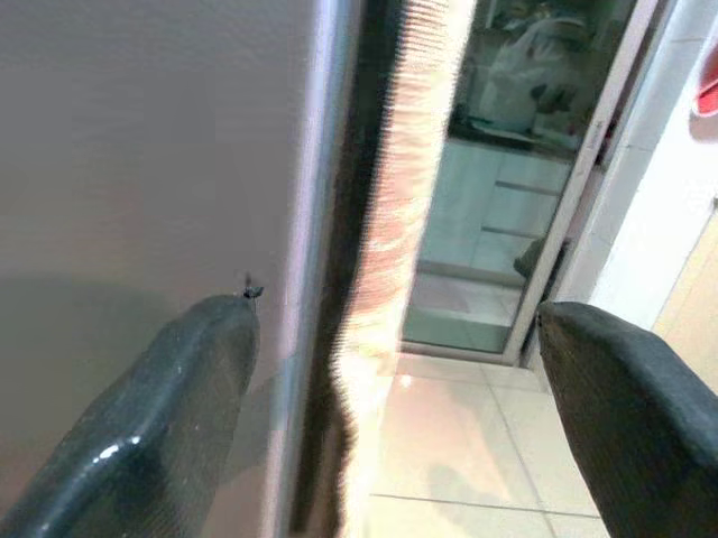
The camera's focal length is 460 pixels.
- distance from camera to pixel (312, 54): 148 millimeters
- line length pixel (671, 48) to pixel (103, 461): 1468 millimeters
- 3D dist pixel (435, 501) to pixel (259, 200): 1032 millimeters
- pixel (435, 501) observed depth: 1021 millimeters
